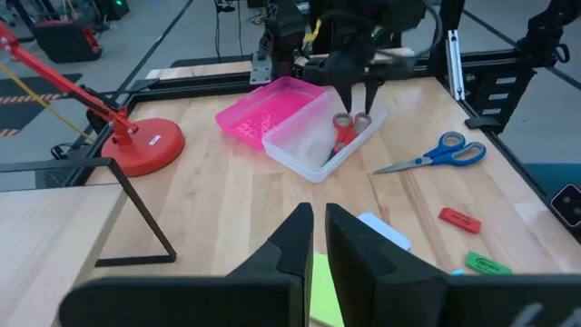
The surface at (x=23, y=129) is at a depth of 232.6 cm.
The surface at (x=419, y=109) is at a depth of 60.1 cm.
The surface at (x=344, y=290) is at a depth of 8.1 cm.
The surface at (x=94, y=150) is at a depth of 54.4 cm.
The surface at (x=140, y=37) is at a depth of 371.7 cm.
